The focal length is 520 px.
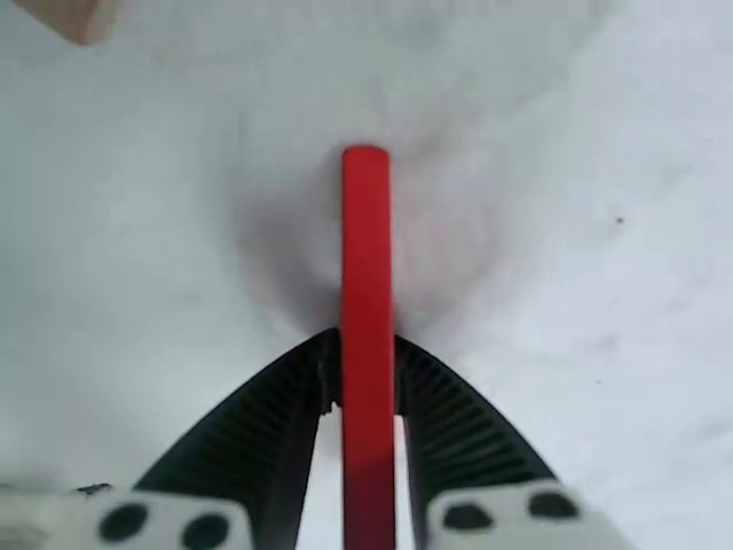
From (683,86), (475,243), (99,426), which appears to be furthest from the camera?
(99,426)

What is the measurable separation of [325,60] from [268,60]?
0.035 ft

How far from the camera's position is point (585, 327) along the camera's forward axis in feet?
0.36

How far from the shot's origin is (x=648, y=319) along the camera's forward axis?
106 millimetres

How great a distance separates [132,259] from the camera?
123 mm

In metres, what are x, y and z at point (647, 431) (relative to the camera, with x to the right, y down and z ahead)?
(0.067, 0.038, 0.121)

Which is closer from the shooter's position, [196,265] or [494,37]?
[494,37]

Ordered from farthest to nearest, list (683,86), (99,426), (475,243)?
(99,426), (475,243), (683,86)

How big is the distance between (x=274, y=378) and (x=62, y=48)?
76 mm

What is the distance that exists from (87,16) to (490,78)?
7.2 cm

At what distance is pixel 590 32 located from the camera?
84 millimetres

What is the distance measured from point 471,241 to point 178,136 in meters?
0.06

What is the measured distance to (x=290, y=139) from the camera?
10.2 centimetres

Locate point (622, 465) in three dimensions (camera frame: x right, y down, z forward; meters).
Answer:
(0.064, 0.049, 0.128)

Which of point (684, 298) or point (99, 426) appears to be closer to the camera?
point (684, 298)

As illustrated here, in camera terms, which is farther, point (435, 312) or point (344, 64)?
point (435, 312)

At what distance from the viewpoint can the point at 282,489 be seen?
0.09m

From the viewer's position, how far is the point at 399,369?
114 mm

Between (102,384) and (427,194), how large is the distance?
0.11 meters

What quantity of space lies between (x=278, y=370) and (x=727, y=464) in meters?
0.11

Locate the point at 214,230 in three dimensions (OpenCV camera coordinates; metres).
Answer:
(-0.032, -0.008, 0.116)

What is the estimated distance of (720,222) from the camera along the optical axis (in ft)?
0.31

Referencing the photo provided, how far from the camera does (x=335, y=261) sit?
11.5 cm
